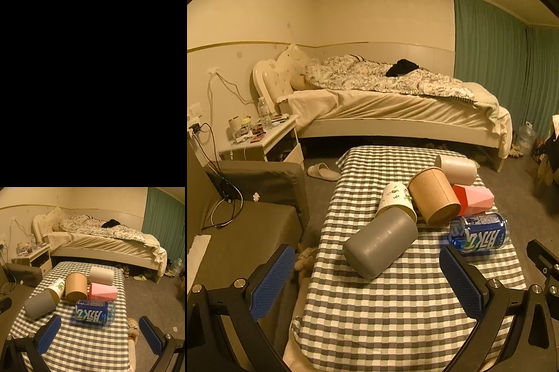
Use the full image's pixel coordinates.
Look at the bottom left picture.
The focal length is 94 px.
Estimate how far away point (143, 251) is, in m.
1.141
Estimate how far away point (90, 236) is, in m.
1.118
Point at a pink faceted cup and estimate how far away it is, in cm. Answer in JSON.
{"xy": [103, 291], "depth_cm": 31.3}
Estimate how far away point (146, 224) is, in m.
2.003
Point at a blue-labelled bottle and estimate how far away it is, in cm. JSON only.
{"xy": [95, 312], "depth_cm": 23.9}
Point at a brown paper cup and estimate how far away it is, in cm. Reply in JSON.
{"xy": [76, 288], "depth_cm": 28.4}
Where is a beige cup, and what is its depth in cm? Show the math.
Location: (101, 275)
Opposite edges: (89, 273), (114, 278)
Size in the image = sqrt((114 - 89)^2 + (278 - 273)^2) = 25 px
Real size: about 10.3 cm
Depth = focal length * real size / size in the image = 94 * 10.3 / 25 = 38.7 cm
